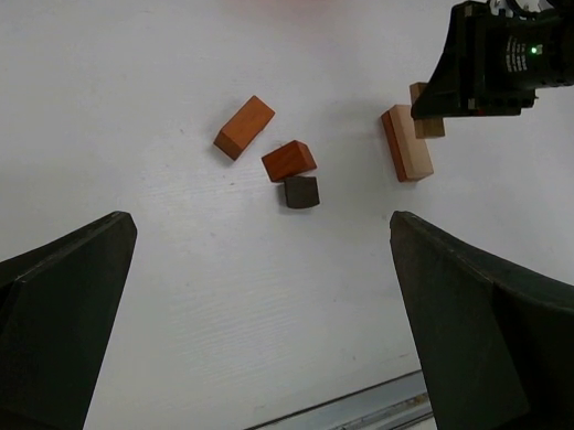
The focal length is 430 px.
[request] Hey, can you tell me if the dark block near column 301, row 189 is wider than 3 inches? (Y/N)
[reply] N
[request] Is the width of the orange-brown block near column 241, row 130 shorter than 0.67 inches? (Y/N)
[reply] N
